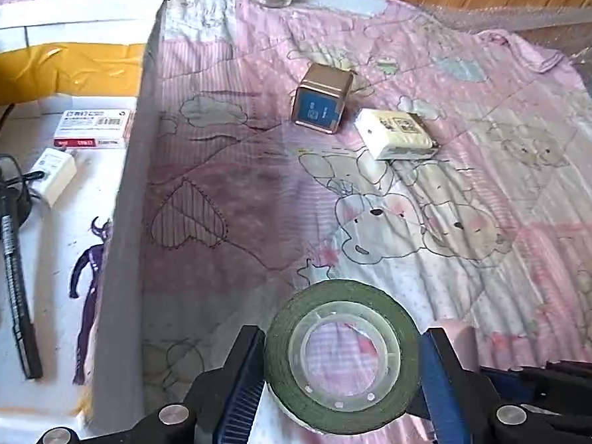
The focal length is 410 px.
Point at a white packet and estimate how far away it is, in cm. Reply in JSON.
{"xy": [396, 132], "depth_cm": 38.3}
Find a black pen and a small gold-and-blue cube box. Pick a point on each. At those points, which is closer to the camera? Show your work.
Black pen: pixel (16, 292), depth ≈ 19.7 cm
Small gold-and-blue cube box: pixel (318, 103), depth ≈ 37.7 cm
Comparison: 19.7 < 37.7
Answer: black pen
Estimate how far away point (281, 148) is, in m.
0.368
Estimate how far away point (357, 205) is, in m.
0.351
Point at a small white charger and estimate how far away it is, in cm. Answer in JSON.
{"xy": [54, 175], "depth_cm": 25.4}
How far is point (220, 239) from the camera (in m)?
0.290
